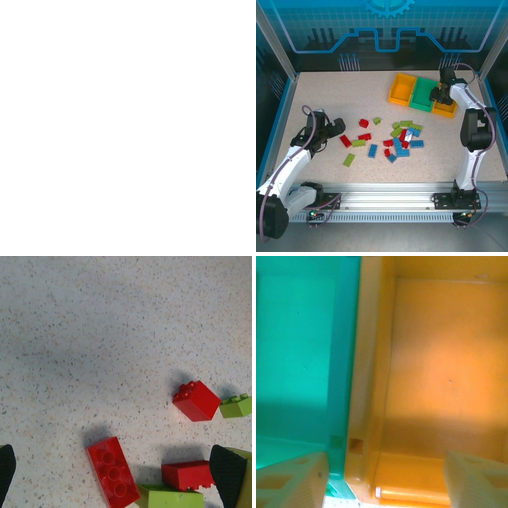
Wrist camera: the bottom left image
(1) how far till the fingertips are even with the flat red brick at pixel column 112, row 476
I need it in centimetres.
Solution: 6.7 centimetres more.
